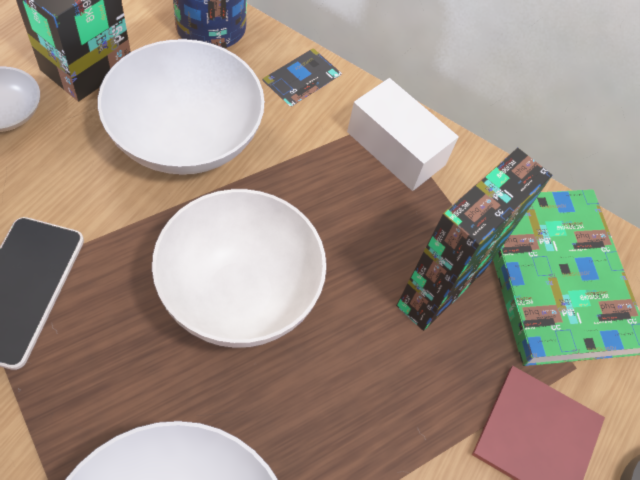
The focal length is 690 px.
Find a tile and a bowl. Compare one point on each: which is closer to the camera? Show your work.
Tile: at (537, 432), depth: about 64.3 cm
Bowl: at (181, 106), depth: about 79.3 cm
Comparison: 64.3 < 79.3
Answer: tile
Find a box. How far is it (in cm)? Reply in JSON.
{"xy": [471, 236], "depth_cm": 53.6}
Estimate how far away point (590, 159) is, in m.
1.04
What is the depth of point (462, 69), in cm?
105.5
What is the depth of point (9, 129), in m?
0.74
